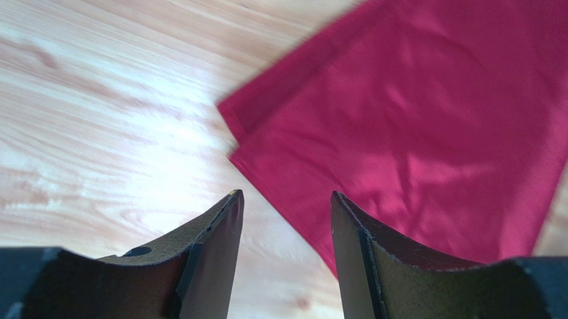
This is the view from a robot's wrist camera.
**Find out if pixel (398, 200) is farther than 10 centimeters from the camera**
Yep

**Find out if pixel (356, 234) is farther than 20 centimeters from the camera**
Nope

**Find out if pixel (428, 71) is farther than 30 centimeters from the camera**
Nope

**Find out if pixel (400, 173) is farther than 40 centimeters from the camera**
Nope

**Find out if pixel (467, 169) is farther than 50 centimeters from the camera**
Nope

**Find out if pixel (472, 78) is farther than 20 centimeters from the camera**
Yep

